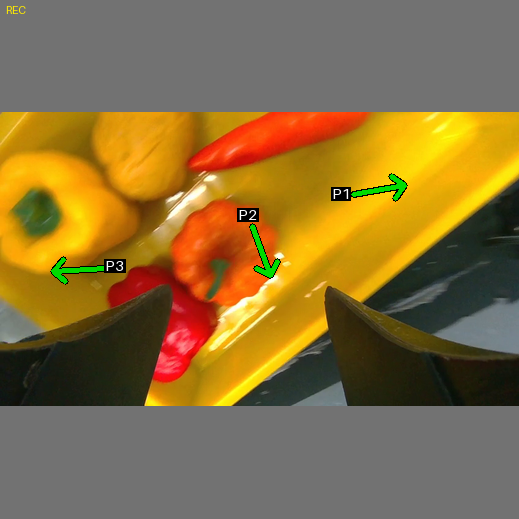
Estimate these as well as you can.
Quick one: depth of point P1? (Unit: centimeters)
23.4

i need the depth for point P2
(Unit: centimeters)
20.1

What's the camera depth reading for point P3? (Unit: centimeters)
16.5

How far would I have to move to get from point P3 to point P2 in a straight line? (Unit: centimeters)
14.3

